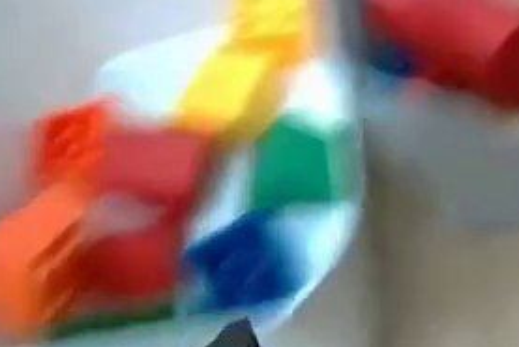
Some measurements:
To reach the blue block at (238, 261), which vertical direction in the picture must the red block at (156, 162) travel? down
relative to the blue block at (238, 261), is the red block at (156, 162) left or right in the picture? left
So the gripper opens to 2.9 centimetres. Is the red block at (156, 162) narrow enough for it? Write 1 for yes and 0 for no. 0
